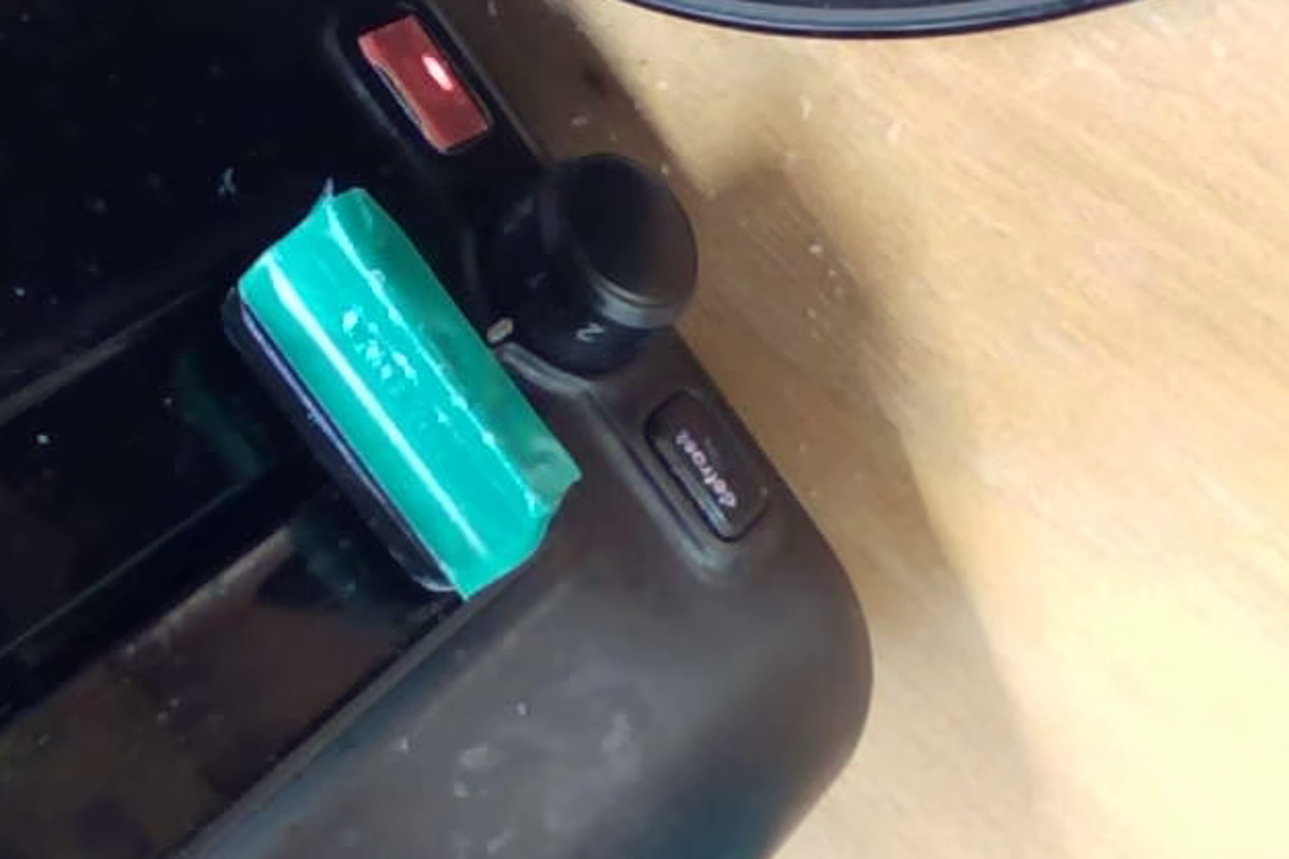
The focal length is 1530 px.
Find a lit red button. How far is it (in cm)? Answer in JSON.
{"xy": [424, 83], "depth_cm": 21.3}
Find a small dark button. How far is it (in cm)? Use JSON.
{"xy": [704, 465], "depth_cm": 22.2}
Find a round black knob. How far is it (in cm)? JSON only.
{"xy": [593, 257], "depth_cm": 19.9}
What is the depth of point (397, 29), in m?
0.21
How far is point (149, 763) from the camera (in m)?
0.17
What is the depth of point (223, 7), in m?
0.21
